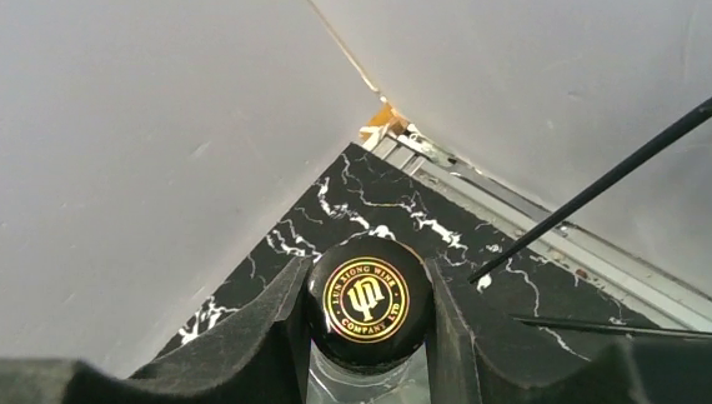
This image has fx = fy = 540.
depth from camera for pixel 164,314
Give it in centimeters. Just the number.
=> 54.1
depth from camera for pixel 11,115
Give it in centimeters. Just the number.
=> 40.8
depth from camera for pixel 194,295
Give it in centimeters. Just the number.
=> 54.5
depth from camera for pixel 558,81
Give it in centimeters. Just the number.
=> 24.5
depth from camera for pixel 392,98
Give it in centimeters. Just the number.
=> 53.2
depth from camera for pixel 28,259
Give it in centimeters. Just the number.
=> 45.8
